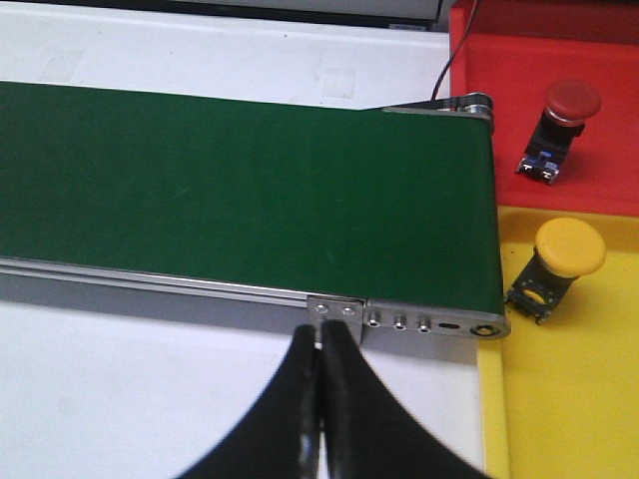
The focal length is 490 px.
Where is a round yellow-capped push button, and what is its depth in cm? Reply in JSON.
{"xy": [571, 248], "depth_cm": 28.4}
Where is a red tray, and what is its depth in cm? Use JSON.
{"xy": [506, 65], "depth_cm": 48.3}
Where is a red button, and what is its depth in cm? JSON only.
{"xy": [573, 100], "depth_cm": 34.7}
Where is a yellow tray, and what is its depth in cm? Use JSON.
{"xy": [560, 381], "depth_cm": 31.8}
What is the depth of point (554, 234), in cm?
28.9
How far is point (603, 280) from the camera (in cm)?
35.5
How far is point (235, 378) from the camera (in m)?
0.33
